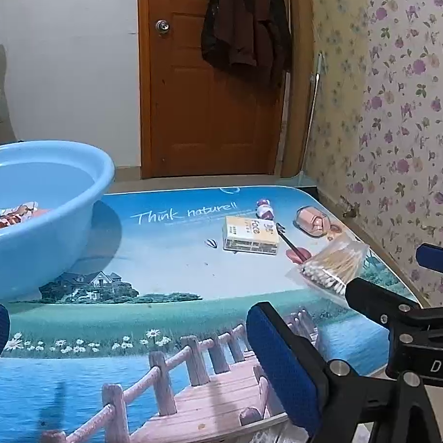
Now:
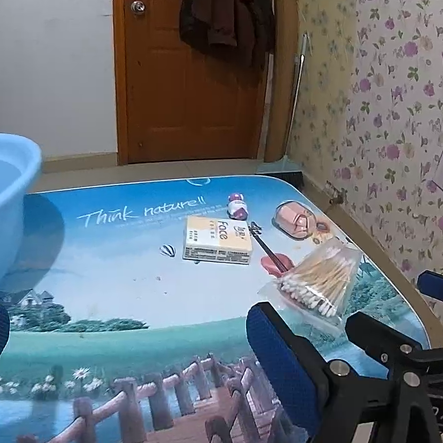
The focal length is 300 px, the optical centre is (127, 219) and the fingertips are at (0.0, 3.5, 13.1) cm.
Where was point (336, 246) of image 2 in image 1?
[346, 241]
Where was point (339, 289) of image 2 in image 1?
[350, 274]
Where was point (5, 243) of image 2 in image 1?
[79, 234]
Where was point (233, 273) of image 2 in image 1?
[264, 261]
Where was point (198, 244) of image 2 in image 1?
[236, 236]
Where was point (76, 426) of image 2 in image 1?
[152, 374]
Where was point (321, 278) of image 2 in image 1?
[335, 264]
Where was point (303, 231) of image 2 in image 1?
[319, 230]
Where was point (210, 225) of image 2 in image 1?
[245, 222]
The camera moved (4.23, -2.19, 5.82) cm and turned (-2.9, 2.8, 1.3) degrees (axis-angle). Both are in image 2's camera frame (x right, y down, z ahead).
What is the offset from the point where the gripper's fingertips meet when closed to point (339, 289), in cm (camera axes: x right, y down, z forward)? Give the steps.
Match in image 1: (350, 274)
Lens distortion: too large to triangulate
Estimated depth: about 21.0 cm
Right of the camera: about 18.7 cm
Down from the camera: about 6.2 cm
Offset = (right, down, depth) - fingertips = (18.7, 6.2, 21.0) - (0.0, 3.5, 13.1) = (18.7, 2.7, 7.9) cm
If I closed now, would that point be between the fingertips? no
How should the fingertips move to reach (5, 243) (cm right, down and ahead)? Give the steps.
Match in image 1: (79, 234)
Lens distortion: too large to triangulate
Estimated depth: about 21.8 cm
Right of the camera: about -9.4 cm
Down from the camera: about 1.8 cm
Offset = (right, down, depth) - fingertips = (-9.4, 1.8, 21.8) - (0.0, 3.5, 13.1) = (-9.4, -1.7, 8.7) cm
If I closed now, would that point be between the fingertips? no
